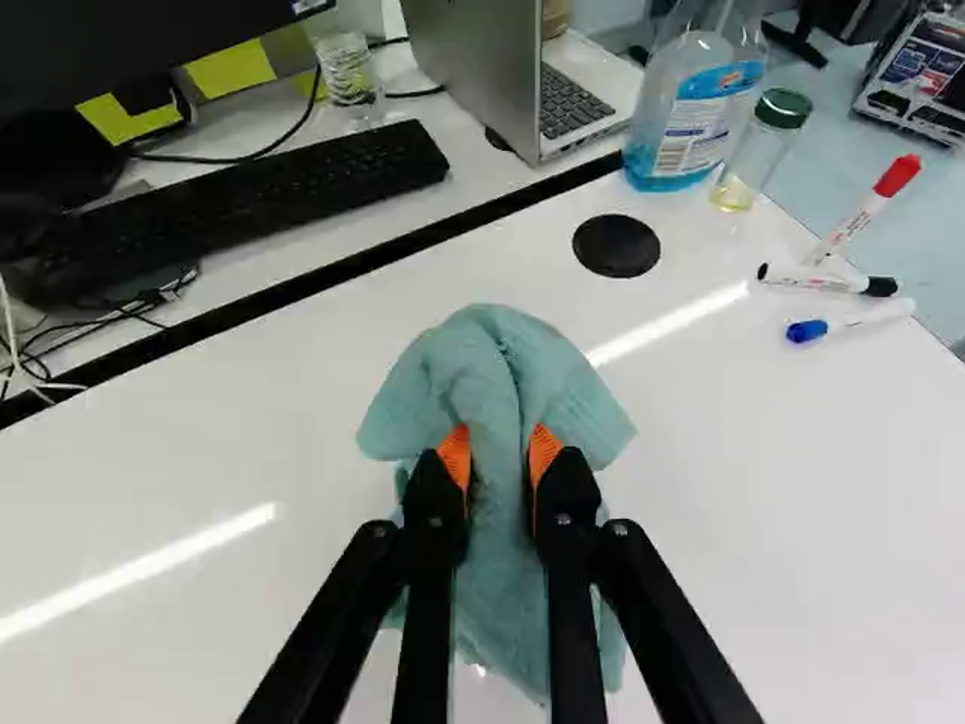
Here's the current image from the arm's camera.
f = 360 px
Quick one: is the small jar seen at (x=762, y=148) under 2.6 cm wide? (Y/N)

N

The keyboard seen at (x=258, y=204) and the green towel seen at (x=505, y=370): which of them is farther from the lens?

the keyboard

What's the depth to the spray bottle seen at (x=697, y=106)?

32.6 cm

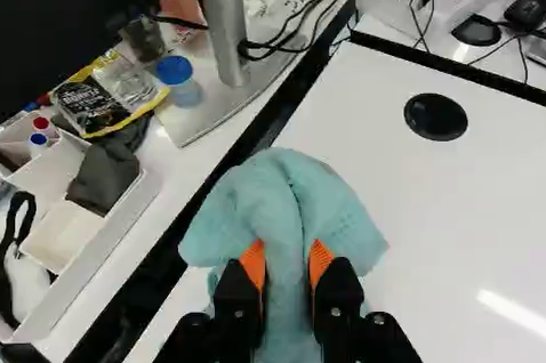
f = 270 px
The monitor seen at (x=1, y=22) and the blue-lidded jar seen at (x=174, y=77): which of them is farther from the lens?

the blue-lidded jar

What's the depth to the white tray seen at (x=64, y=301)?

30.8 cm

